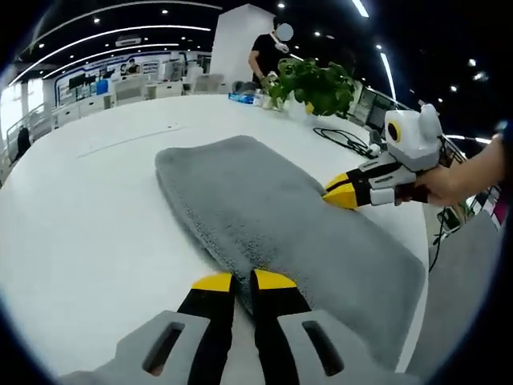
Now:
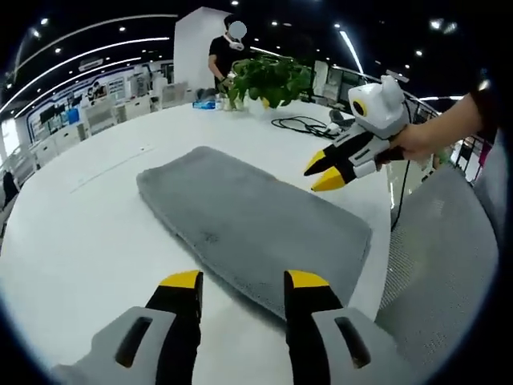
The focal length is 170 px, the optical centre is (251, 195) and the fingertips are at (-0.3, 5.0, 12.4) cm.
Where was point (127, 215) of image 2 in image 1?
[138, 193]
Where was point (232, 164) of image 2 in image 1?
[275, 160]
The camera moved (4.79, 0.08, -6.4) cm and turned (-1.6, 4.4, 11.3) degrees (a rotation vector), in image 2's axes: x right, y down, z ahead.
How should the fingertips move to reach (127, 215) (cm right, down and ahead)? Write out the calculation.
Same point in image 1: (138, 193)
Lens distortion: too large to triangulate
Depth by eye ~ 21.3 cm
Right of the camera ~ -19.2 cm
Down from the camera ~ 3.2 cm
Offset = (right, down, depth) - fingertips = (-19.2, 3.2, 21.3) - (-0.3, 5.0, 12.4) = (-18.9, -1.8, 8.9) cm
Between the fingers? no
